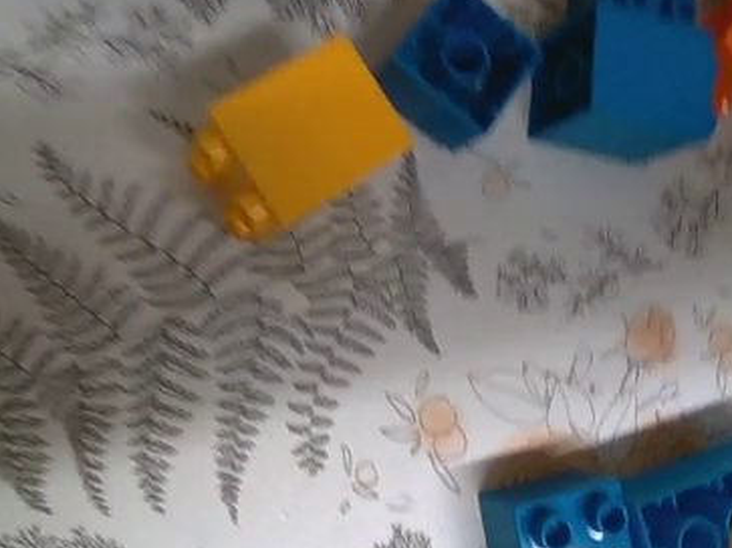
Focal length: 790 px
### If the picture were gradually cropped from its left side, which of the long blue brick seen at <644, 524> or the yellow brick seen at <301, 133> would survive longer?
the long blue brick

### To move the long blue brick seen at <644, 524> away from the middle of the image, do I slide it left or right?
right

